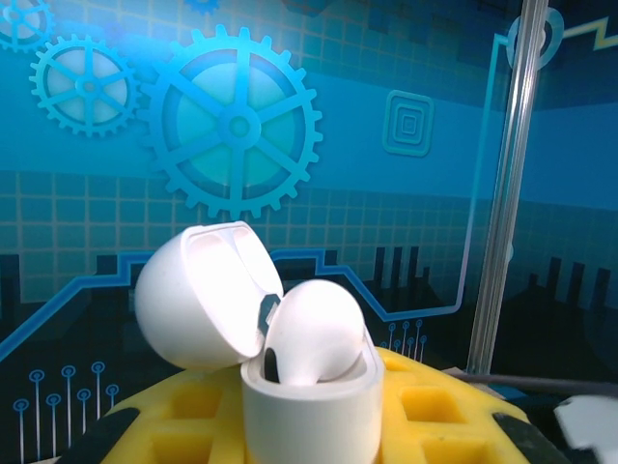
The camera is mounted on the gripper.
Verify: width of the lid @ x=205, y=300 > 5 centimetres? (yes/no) No
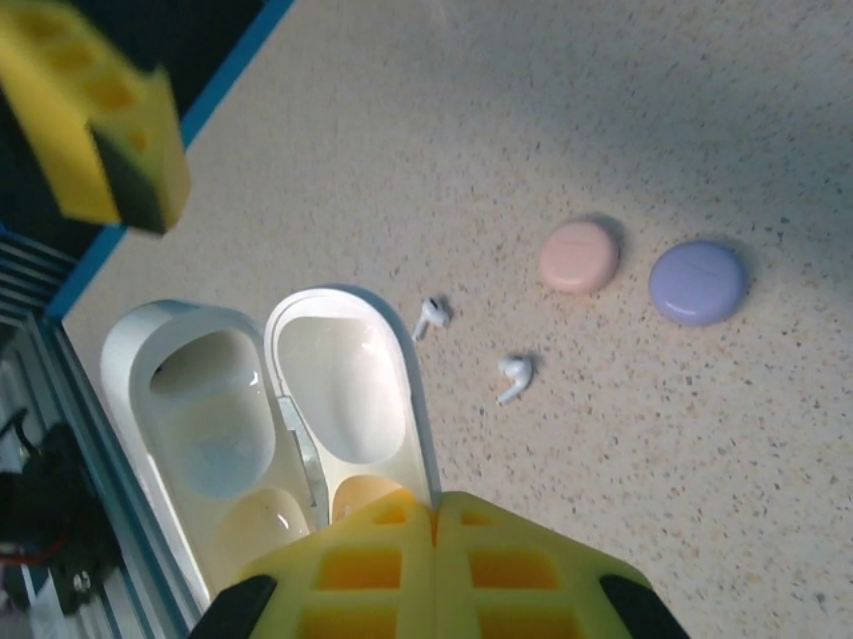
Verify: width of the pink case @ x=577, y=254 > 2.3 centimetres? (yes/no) Yes
